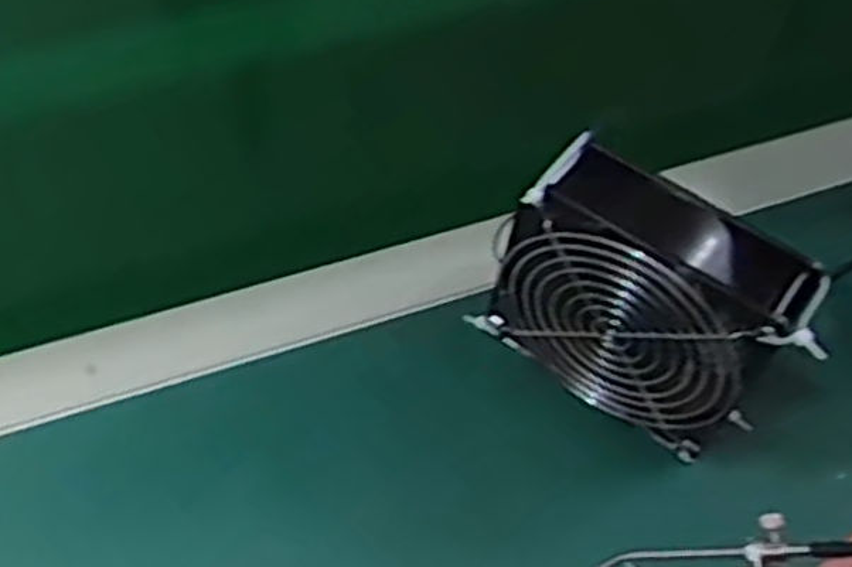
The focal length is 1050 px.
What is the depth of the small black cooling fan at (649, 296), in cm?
48.1
